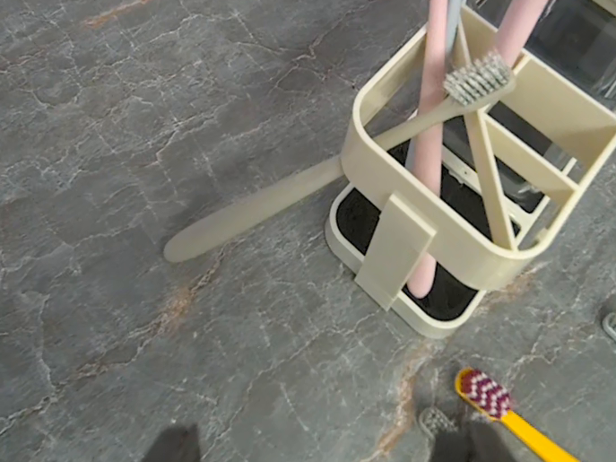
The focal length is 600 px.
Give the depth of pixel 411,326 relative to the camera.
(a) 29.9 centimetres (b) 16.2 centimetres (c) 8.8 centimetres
a
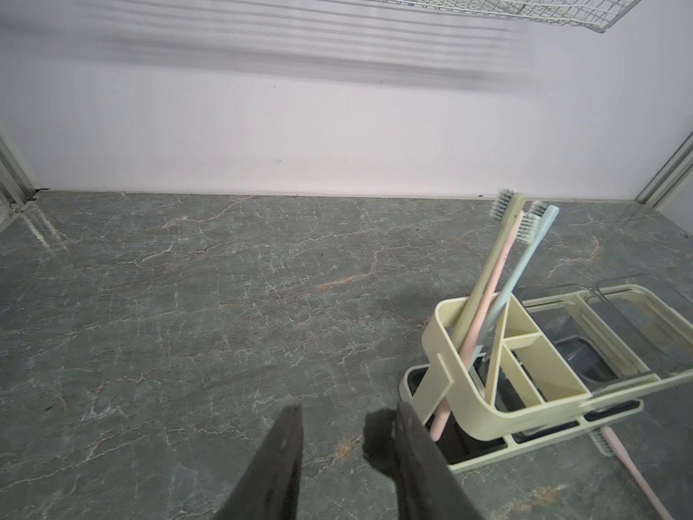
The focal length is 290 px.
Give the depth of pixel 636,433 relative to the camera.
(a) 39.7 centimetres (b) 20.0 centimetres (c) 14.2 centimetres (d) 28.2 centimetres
d
